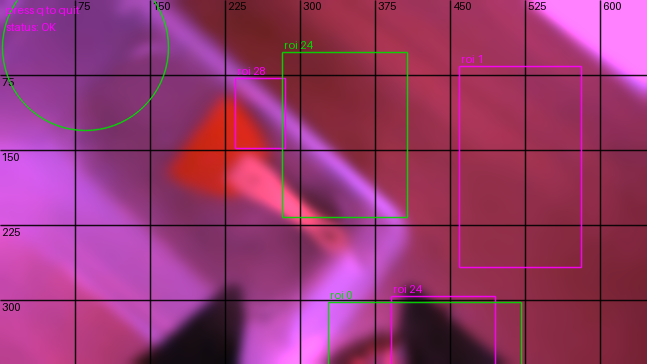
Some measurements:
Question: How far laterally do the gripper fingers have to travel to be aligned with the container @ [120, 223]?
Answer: left: 7.9 inches

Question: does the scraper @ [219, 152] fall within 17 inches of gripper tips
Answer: yes

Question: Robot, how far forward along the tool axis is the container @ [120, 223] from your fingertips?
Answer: approx. 8.1 inches

